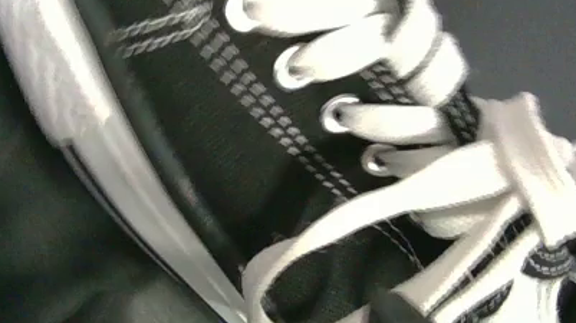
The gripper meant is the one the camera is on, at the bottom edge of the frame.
offset from gripper axis to the shoe at x=214, y=35 = 1 cm to the left, then 4 cm up
the shoe at x=214, y=35 ahead of fingertips along the gripper's axis = 3 cm
